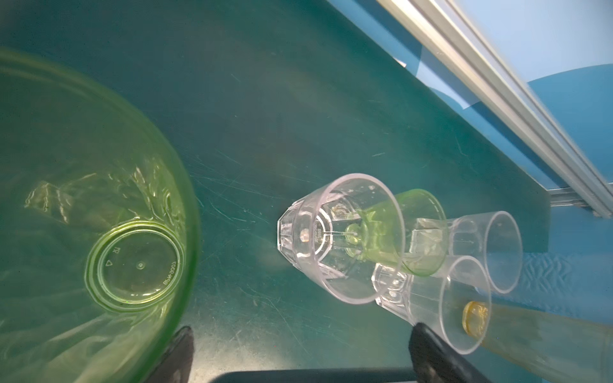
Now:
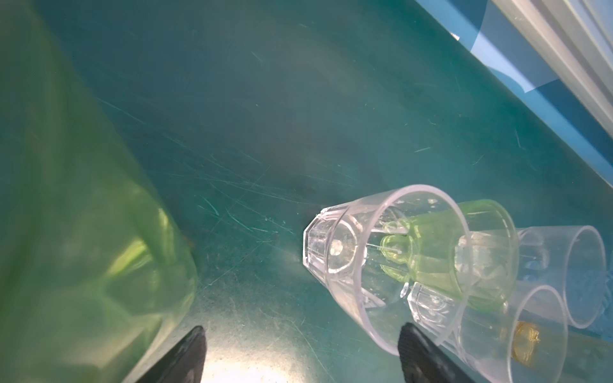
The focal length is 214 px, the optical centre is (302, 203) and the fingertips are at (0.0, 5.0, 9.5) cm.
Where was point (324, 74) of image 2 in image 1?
[292, 92]
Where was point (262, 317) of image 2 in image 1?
[242, 295]
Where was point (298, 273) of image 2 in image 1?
[273, 257]
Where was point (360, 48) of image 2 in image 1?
[322, 72]
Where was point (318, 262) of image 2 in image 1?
[288, 244]
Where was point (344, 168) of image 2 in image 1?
[311, 168]
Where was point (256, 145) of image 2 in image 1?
[235, 148]
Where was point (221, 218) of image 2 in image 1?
[206, 209]
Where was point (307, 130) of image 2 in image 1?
[278, 137]
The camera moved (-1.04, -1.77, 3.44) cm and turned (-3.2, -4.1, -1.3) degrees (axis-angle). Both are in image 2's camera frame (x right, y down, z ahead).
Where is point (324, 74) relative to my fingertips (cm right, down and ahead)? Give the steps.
In image 1: (292, 92)
Lens distortion: small
With the camera's turn undone = (292, 92) rotated by (3.2, 4.1, 1.3) degrees = (310, 76)
Disparity in x = 310 - 324 = -14 px
Pixels from centre = 310 - 302 = 8 px
Depth = (focal length * move right - pixels from centre * move ahead) / disparity = (214 * (-1.04) - 8 * 3.44) / (-14) = (-222.56 - 27.52) / (-14) = -250.08 / (-14) = 17.9 cm
Right of the camera ~ 1.8 cm
Down from the camera ~ -10.1 cm
From the fingertips = (right, down, depth) - fingertips = (1.8, -10.1, 17.9) - (0.0, 5.0, 9.5) = (1.8, -15.1, 8.4) cm
Would the fingertips close on that exact spot? no
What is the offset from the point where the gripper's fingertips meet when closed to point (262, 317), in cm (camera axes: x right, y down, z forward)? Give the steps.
In image 1: (242, 295)
Lens distortion: small
With the camera's turn undone = (242, 295) rotated by (3.2, 4.1, 1.3) degrees = (257, 279)
Disparity in y = 279 - 317 = -38 px
Pixels from centre = 279 - 203 = 76 px
Depth = (focal length * move down - pixels from centre * move ahead) / disparity = (214 * (-1.77) - 76 * 3.44) / (-38) = (-378.78 - 261.44) / (-38) = -640.22 / (-38) = 16.8 cm
Right of the camera ~ -3.1 cm
Down from the camera ~ 8.3 cm
From the fingertips = (right, down, depth) - fingertips = (-3.1, 8.3, 16.8) - (0.0, 5.0, 9.5) = (-3.1, 3.3, 7.3) cm
Would the fingertips close on that exact spot? no
